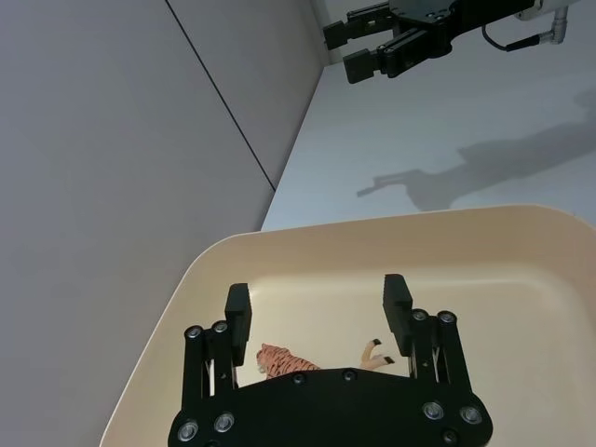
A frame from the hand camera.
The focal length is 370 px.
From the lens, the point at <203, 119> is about 44 cm away.
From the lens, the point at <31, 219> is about 24 cm away.
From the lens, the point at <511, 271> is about 32 cm away.
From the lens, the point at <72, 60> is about 29 cm away.
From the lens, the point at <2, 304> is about 22 cm away.
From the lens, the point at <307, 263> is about 39 cm away.
